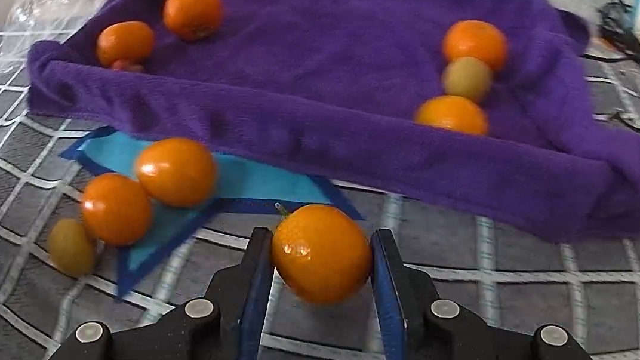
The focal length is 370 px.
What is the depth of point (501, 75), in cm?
21.6
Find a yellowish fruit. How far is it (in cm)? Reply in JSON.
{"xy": [468, 77], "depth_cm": 18.3}
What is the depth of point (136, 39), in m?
0.21
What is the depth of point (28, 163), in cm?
17.8
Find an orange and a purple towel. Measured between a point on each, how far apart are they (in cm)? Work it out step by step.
Orange: at (319, 249), depth ≈ 10.1 cm
Purple towel: at (319, 66), depth ≈ 22.2 cm
Gap across the image ≈ 7.8 cm
Depth gap = 22.2 − 10.1 = 12.1 cm
Distance = √(gap across the image² + depth gap²) = √(7.8² + 12.1²) = 14.4 cm
